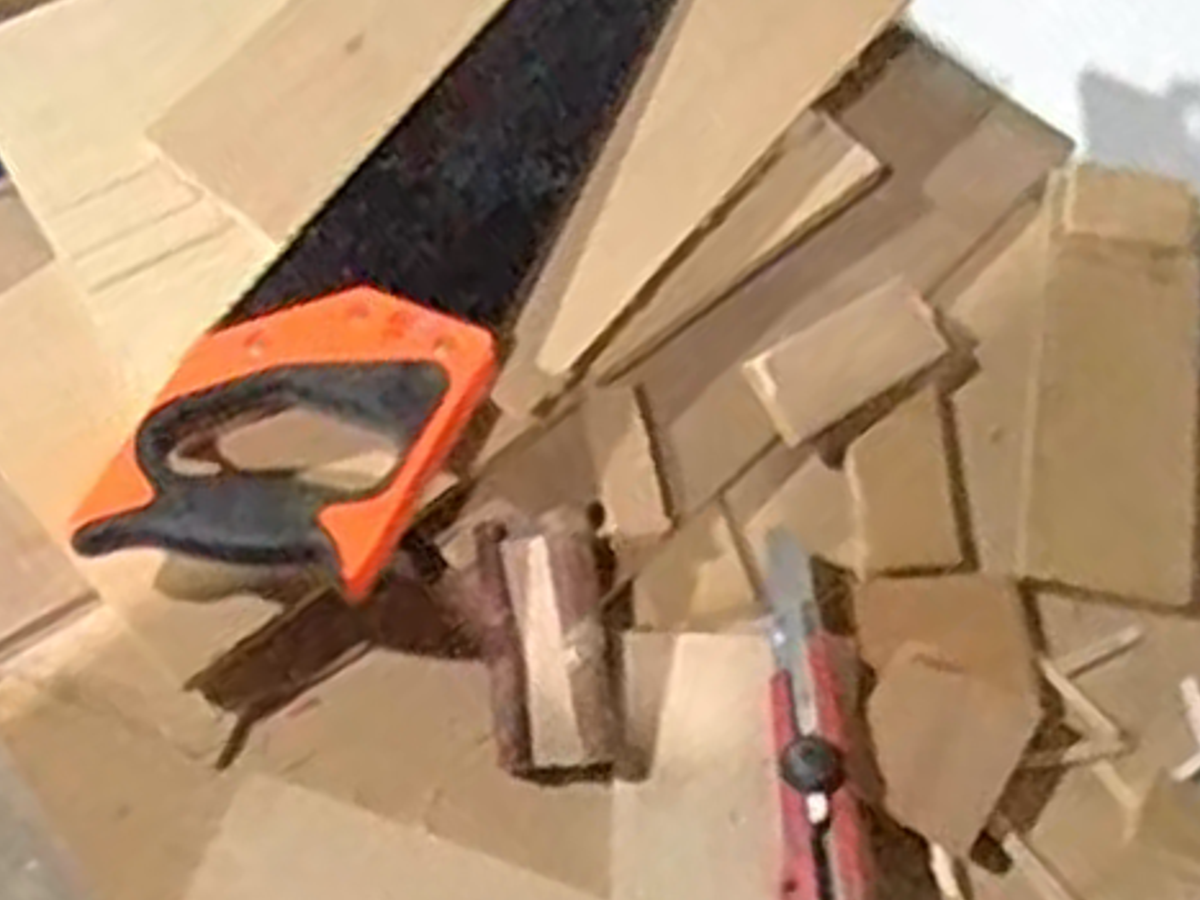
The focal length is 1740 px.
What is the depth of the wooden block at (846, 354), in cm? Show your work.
Endpoints: (763, 410), (937, 310)
True size ≈ 8.7 cm
Apparent size = sqrt((937 - 763)^2 + (410 - 310)^2) = 201 px
Distance = focal length * true size / apparent size = 1740 * 8.7 / 201 = 75.3 cm
